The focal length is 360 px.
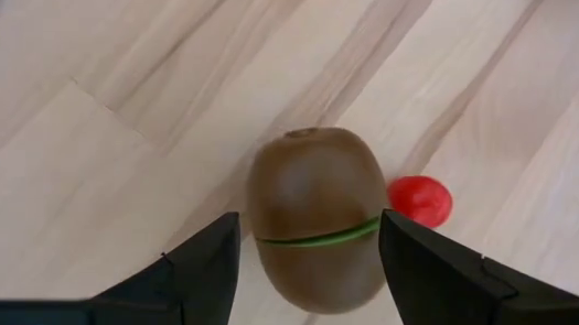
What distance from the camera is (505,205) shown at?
0.609 feet

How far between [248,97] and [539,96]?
15.7 cm

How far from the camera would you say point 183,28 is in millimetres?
147

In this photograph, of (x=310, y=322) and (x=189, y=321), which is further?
(x=310, y=322)

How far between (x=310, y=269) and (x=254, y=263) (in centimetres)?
3.1

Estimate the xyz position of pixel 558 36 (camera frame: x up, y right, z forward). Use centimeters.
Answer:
(6.9, 14.7, 20.1)

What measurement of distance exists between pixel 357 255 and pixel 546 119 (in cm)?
14.5

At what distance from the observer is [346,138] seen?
0.466ft

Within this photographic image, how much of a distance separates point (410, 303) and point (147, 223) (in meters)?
0.10

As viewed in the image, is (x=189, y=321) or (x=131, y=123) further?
(x=131, y=123)

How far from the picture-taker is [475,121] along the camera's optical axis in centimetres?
18.3

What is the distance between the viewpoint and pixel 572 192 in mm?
198

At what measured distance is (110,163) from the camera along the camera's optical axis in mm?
136

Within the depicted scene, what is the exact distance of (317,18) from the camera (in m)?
0.16

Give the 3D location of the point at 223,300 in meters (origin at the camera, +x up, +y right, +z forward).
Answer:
(-0.032, -0.016, 0.083)

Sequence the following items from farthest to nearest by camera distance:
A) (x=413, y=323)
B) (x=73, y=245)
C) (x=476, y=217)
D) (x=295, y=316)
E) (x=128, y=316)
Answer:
(x=476, y=217) > (x=295, y=316) > (x=73, y=245) > (x=413, y=323) > (x=128, y=316)

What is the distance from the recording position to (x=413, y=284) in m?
0.08

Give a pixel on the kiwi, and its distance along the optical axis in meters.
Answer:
[317, 218], 0.127 meters
